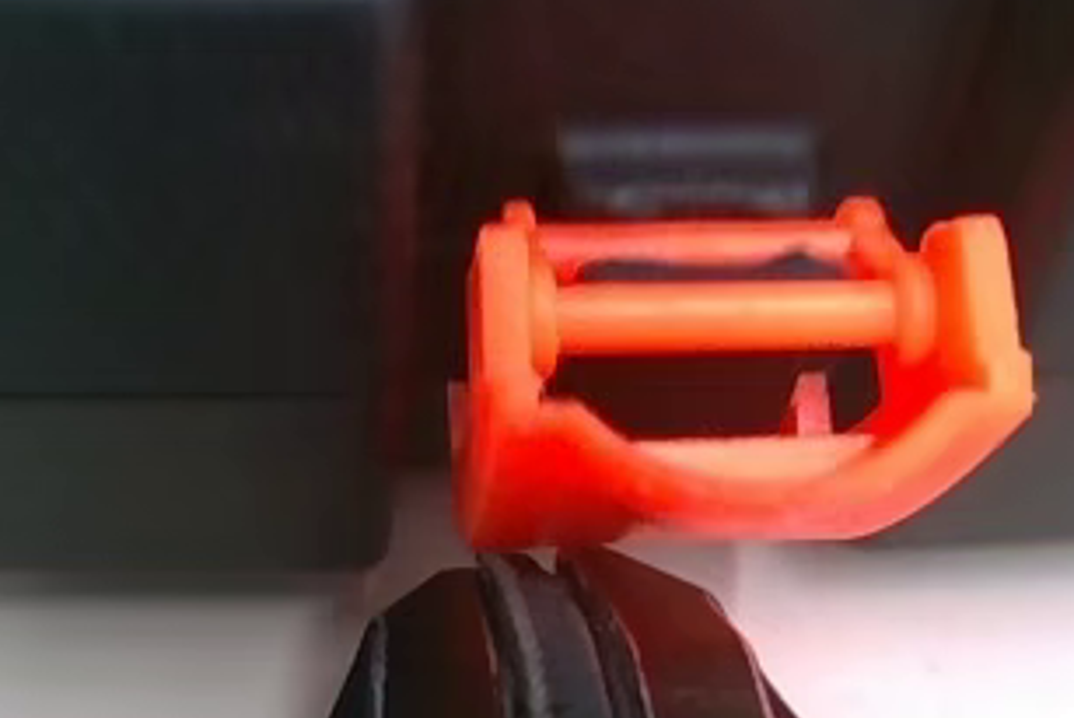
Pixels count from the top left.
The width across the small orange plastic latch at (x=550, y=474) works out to 0.7 in.
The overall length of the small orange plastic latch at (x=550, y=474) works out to 1.1 in.
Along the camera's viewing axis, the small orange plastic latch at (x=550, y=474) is 2.8 in out.
